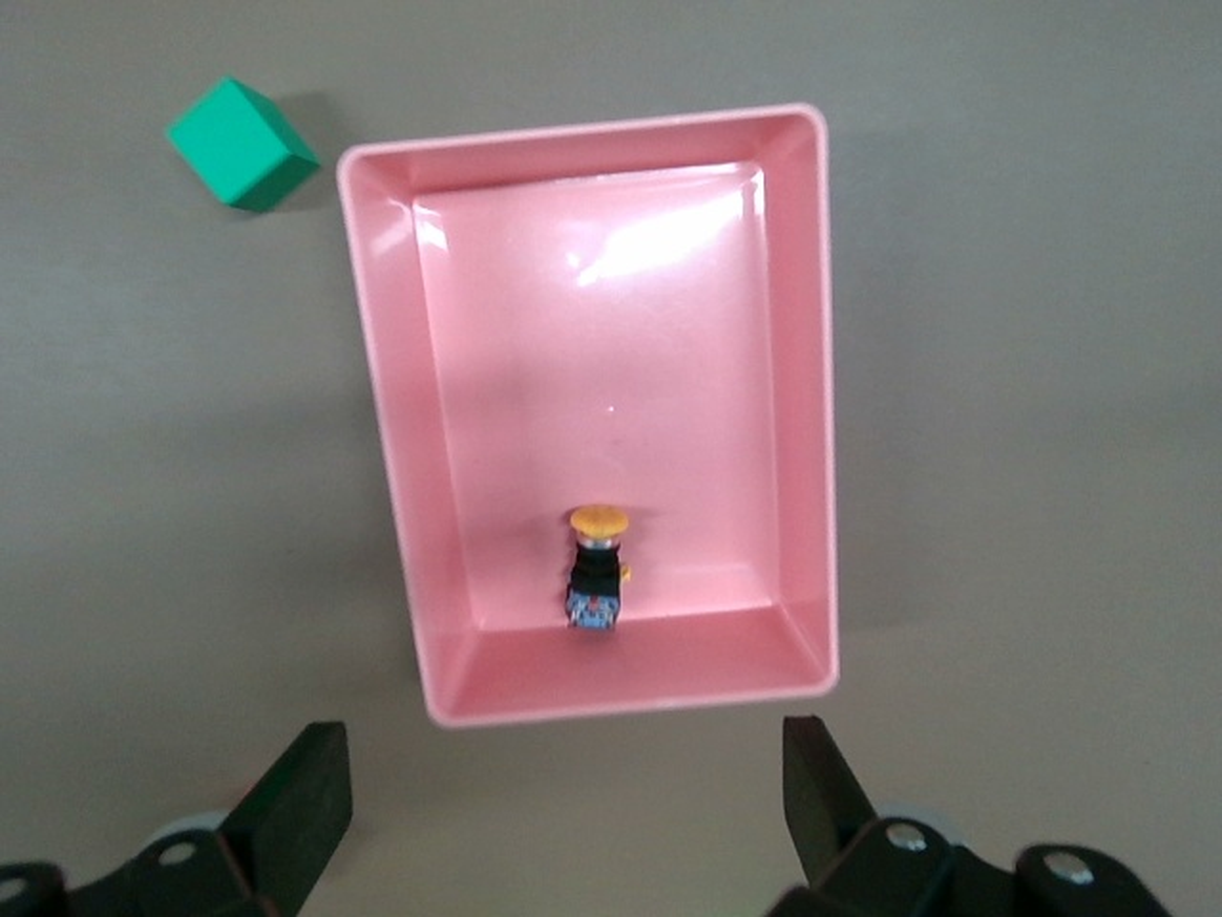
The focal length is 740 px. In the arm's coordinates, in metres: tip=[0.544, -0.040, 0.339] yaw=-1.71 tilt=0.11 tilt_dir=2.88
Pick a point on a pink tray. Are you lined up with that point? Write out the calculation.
Pink tray: at (596, 304)
Spot straight below the gripper: (600, 437)
Offset right in the picture ≈ -0.002 m
Offset up in the picture ≈ 0.087 m
Picture right, in the arm's axes = (cos(yaw), sin(yaw)) = (cos(-1.71), sin(-1.71)) = (-0.139, -0.990)
Picture up, in the arm's axes = (-sin(yaw), cos(yaw)) = (0.990, -0.139)
Move = offset right * picture right + offset up * picture up = -0.002 * (-0.139, -0.990) + 0.087 * (0.990, -0.139) = (0.086, -0.010) m
New position = tip + move = (0.544, -0.040) + (0.086, -0.010) = (0.630, -0.050) m
Distance to move = sqrt(0.086^2 + (-0.010)^2) = 0.087 m
Lined up (within 0.02 m)? 0.087 >= 0.02, so no
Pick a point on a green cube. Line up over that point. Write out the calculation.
Green cube: at (235, 138)
Spot straight below the gripper: (600, 437)
Offset right in the picture ≈ -0.198 m
Offset up in the picture ≈ 0.179 m
Picture right, in the arm's axes = (cos(yaw), sin(yaw)) = (cos(-1.71), sin(-1.71)) = (-0.139, -0.990)
Picture up, in the arm's axes = (-sin(yaw), cos(yaw)) = (0.990, -0.139)
Move = offset right * picture right + offset up * picture up = -0.198 * (-0.139, -0.990) + 0.179 * (0.990, -0.139) = (0.205, 0.171) m
New position = tip + move = (0.544, -0.040) + (0.205, 0.171) = (0.749, 0.131) m
Distance to move = sqrt(0.205^2 + 0.171^2) = 0.267 m
Lined up before moving (within 0.02 m)? 0.267 >= 0.02, so no
